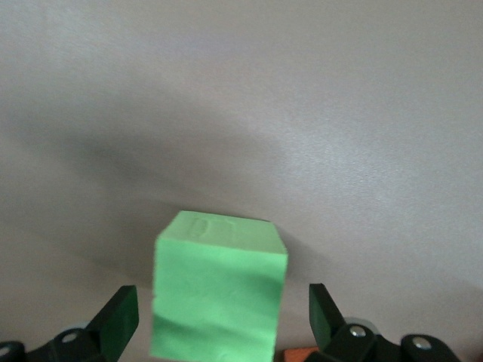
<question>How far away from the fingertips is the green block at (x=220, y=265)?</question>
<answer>41 mm</answer>
